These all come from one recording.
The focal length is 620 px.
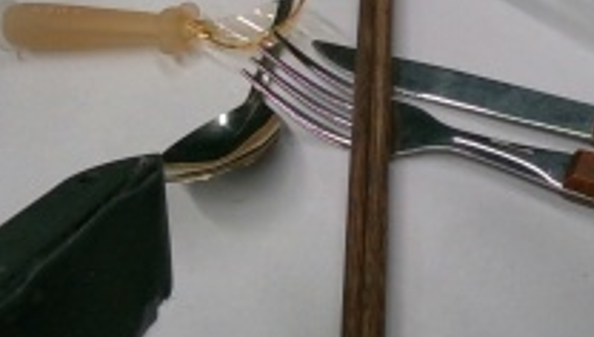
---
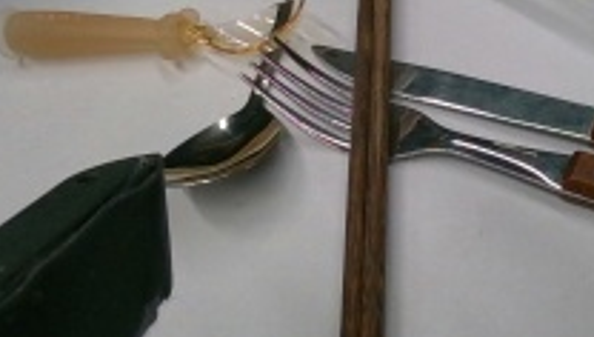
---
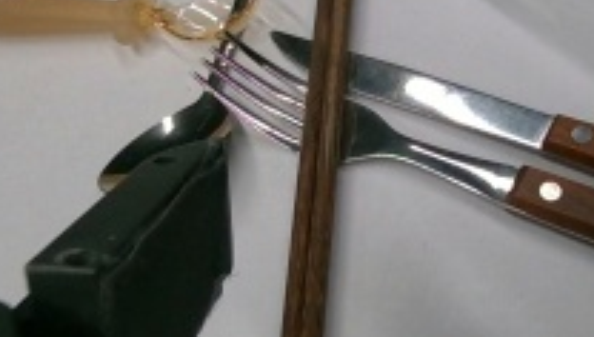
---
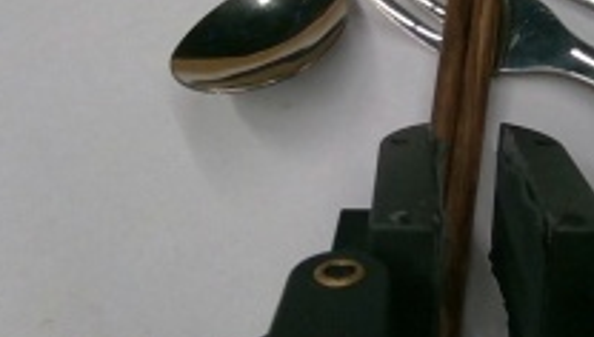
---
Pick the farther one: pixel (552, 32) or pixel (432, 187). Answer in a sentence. I think pixel (552, 32).
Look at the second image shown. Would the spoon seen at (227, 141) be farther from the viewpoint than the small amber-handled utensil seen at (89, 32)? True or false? false
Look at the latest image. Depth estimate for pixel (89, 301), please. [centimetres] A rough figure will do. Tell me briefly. Roughly 14 centimetres from the viewpoint.
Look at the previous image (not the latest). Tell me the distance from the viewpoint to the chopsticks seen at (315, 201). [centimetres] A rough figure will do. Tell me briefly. Close to 18 centimetres.
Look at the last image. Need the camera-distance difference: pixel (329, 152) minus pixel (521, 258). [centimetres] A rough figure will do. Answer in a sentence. Pixel (329, 152) sits 6 centimetres further back.
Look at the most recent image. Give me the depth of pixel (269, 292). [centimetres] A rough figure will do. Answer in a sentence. It's roughly 13 centimetres from the lens.
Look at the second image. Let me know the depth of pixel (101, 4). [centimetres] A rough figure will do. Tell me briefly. 29 centimetres.
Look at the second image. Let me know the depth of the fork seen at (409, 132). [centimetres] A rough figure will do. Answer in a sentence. The camera is 19 centimetres from the fork seen at (409, 132).
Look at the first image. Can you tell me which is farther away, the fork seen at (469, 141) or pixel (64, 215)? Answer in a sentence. The fork seen at (469, 141), it's more distant.
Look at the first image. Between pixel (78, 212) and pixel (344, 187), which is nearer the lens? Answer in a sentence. Pixel (78, 212) sits closer.
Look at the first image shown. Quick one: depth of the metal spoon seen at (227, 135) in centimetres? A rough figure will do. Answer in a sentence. The depth is 19 centimetres.
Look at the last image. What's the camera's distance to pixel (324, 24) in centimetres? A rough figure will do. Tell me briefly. Roughly 13 centimetres.
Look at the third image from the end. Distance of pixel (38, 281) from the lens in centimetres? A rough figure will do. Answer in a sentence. The camera is 7 centimetres from pixel (38, 281).
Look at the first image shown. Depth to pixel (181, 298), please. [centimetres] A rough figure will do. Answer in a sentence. It's 18 centimetres away.
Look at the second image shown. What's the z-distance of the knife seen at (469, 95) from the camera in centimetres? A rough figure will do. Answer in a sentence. The depth is 19 centimetres.
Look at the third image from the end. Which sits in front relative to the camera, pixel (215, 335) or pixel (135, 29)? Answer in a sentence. Pixel (215, 335) is nearer.
